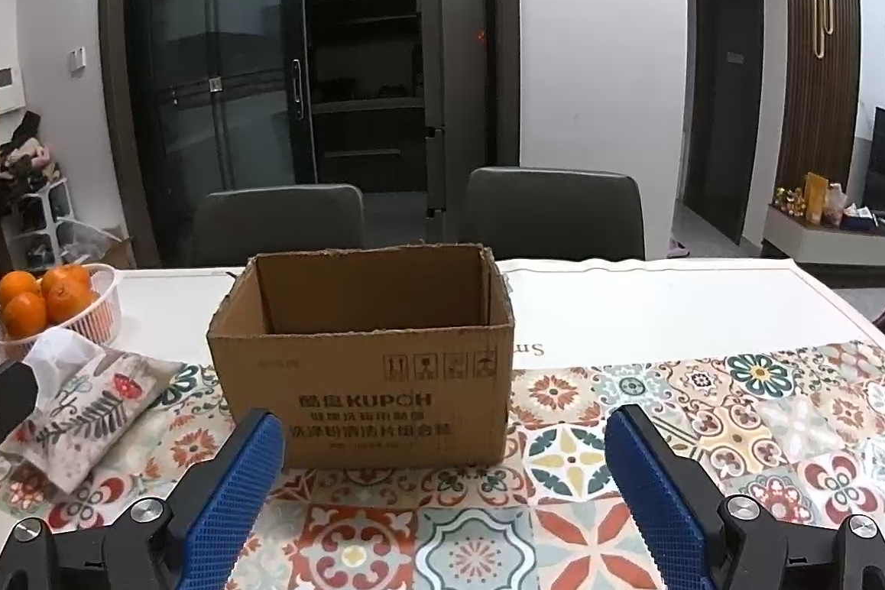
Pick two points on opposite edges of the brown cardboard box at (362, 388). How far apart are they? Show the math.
Real size ≈ 20.1 cm
Edge pixels: (358, 251), (365, 468)
Size in pixels = √((365 - 358)² + (468 - 251)²) = 217 px
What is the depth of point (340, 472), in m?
0.387
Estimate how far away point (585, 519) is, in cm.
33.2
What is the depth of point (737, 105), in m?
2.529
